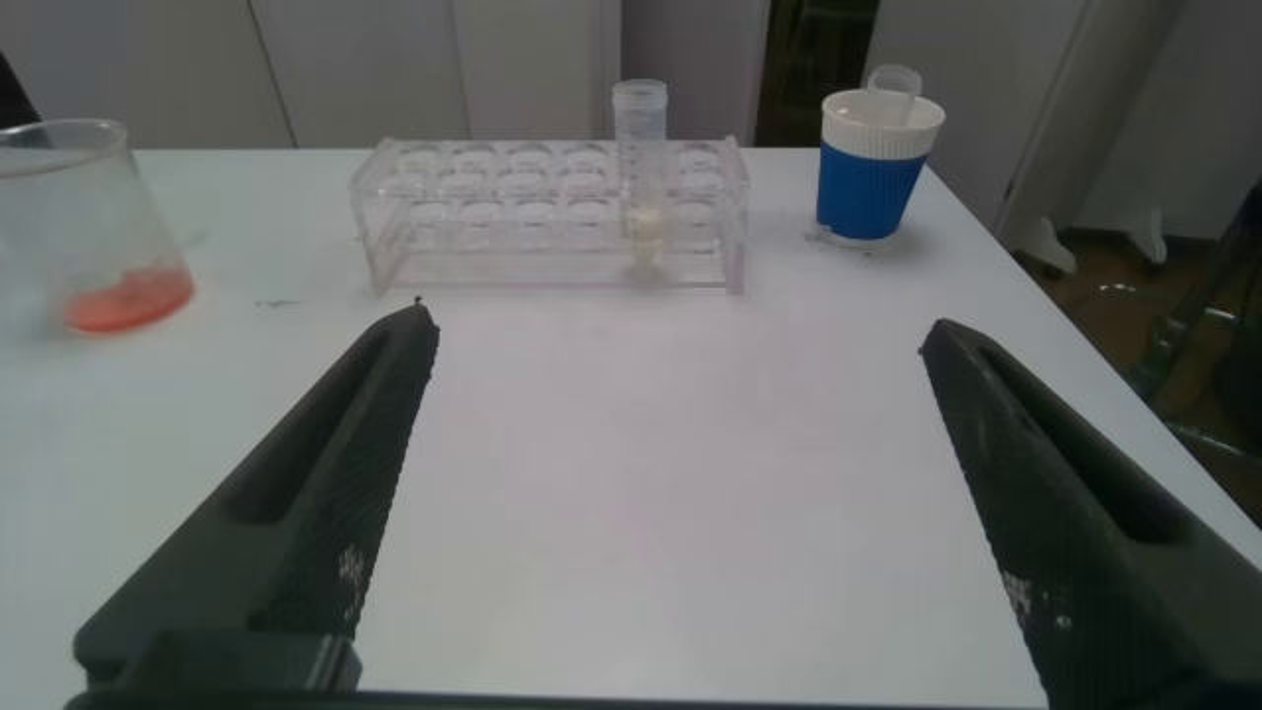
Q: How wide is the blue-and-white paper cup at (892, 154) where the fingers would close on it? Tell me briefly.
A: Somewhere near 6.3 centimetres.
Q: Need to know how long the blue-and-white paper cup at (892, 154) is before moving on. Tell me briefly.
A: Estimated 10.2 centimetres.
